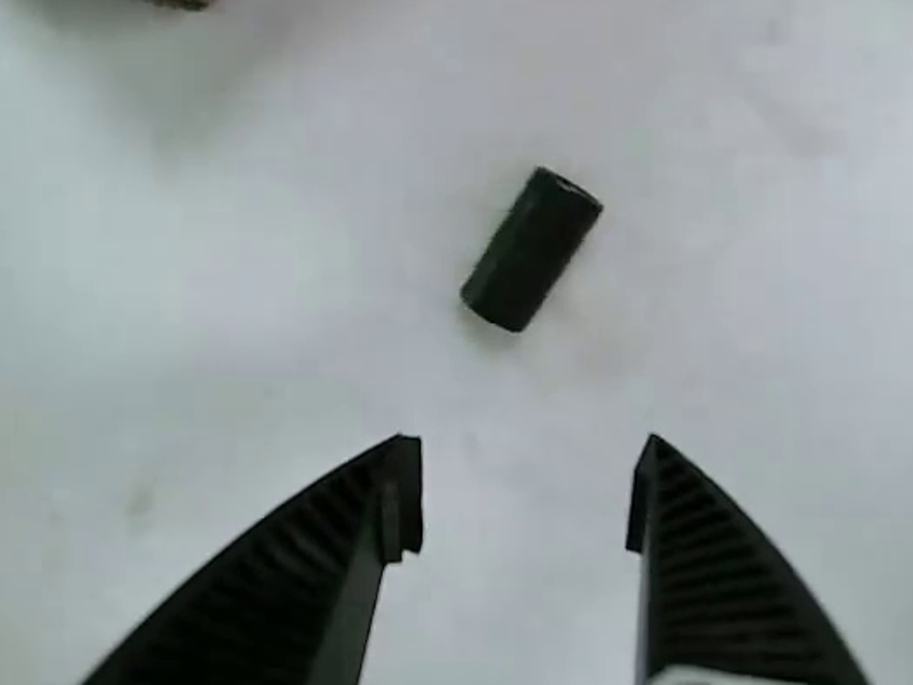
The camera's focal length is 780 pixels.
In the real world, how long is the black sleeve?
Answer: 36 mm
how far apart the white table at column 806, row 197 and the black sleeve at column 533, row 252
Answer: 64 mm
Give your best guess for how wide the black sleeve is.
Answer: 18 mm
Depth estimate for the black sleeve, please.
Answer: 177 mm
depth from camera for the white table
Answer: 180 mm
